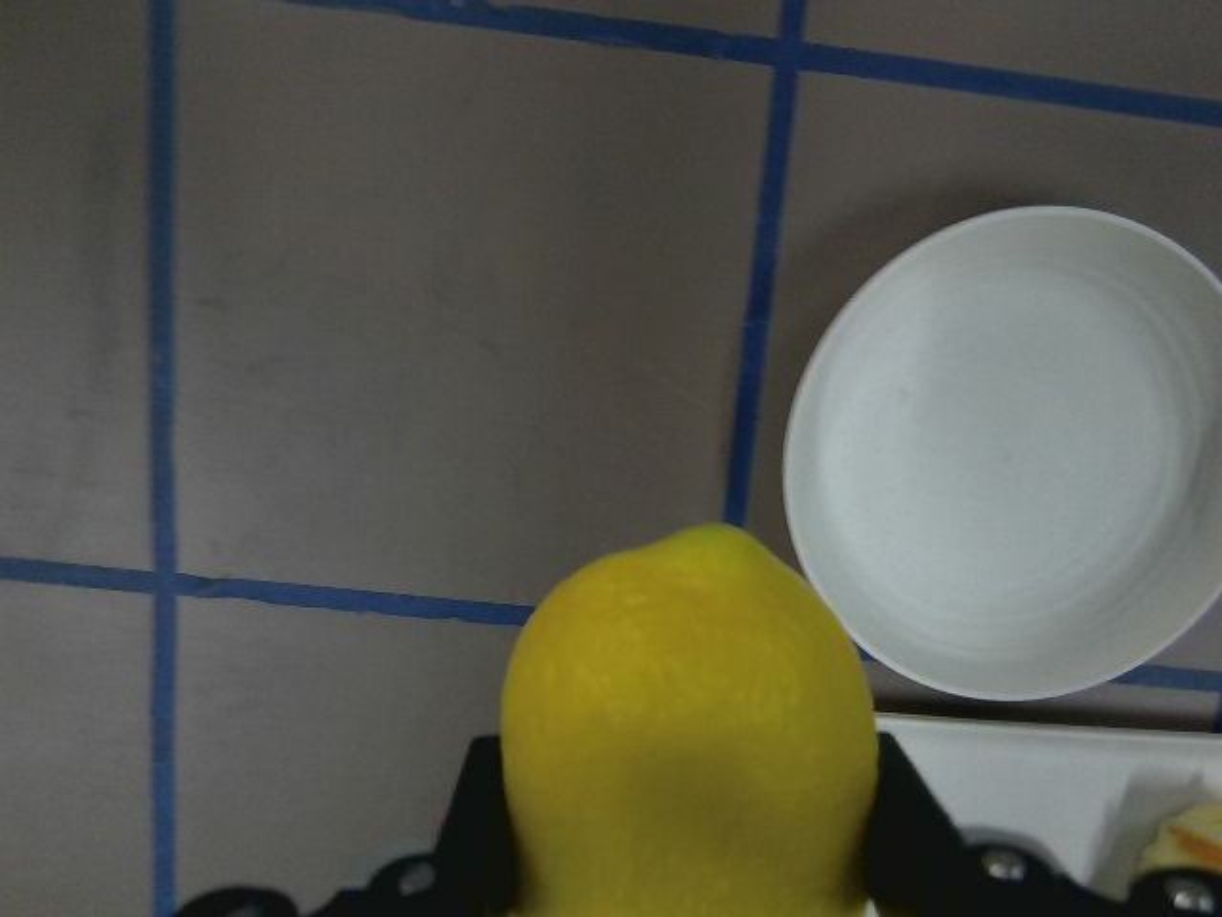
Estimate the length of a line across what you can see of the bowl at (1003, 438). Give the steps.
Real size ≈ 20.3 cm
Edges: (1002, 211), (1002, 698)
Apparent size = 698 - 211 = 487 px
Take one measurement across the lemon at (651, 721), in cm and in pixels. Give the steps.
Real size ≈ 5.9 cm
Edges: (503, 721), (873, 721)
Apparent size = 873 - 503 = 370 px
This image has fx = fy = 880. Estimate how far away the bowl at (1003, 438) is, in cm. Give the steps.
Depth = focal length * real size / apparent size = 880 * 20.3 / 487 = 36.7 cm
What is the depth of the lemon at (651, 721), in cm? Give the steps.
Depth = focal length * real size / apparent size = 880 * 5.9 / 370 = 14.0 cm
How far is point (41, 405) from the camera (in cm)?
35.9
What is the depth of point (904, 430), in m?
0.372
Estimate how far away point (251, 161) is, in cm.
34.3
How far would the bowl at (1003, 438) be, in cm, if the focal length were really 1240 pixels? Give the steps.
Depth = focal length * real size / apparent size = 1240 * 20.3 / 487 = 51.7 cm
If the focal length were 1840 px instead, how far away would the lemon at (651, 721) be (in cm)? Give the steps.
Depth = focal length * real size / apparent size = 1840 * 5.9 / 370 = 29.3 cm
